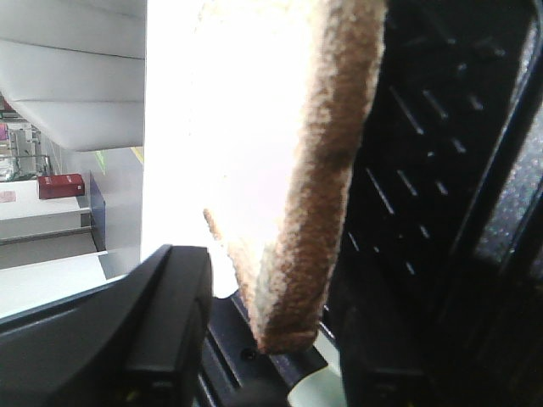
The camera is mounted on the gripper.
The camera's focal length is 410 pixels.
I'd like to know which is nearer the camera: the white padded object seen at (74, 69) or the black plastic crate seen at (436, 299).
the black plastic crate
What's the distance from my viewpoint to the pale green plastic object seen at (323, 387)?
14.0 cm
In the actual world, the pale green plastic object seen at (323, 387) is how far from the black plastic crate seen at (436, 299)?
5.2 cm
